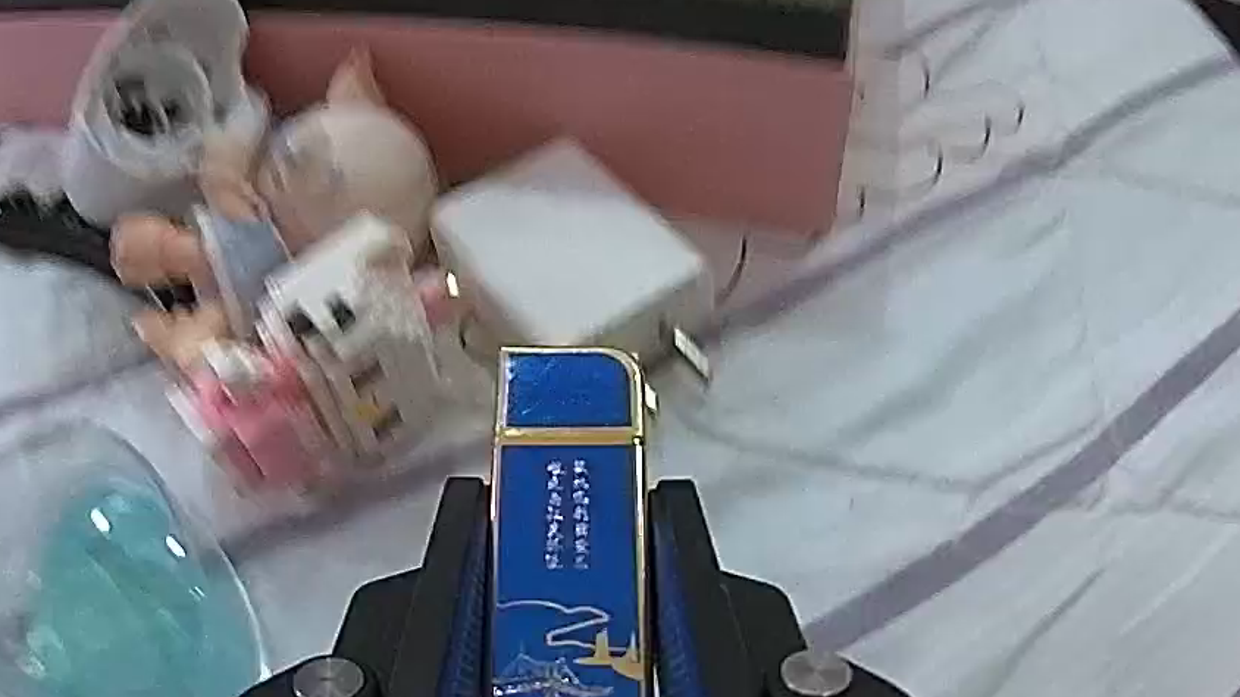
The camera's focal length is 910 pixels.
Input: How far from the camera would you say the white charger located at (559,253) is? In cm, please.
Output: 18.1cm
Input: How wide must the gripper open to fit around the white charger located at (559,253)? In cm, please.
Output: 5.5cm
